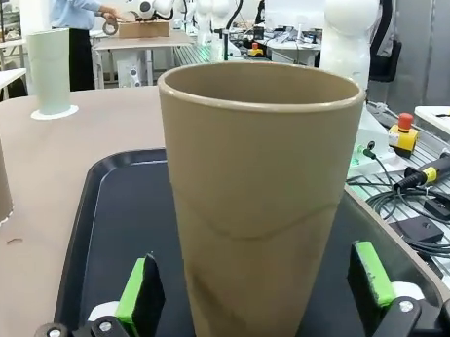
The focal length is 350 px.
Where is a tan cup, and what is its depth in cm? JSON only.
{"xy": [262, 134], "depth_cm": 11.3}
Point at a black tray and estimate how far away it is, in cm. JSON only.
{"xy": [126, 220], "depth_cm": 31.4}
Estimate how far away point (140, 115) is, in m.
0.602
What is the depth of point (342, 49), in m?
0.671
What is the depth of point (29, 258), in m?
0.258
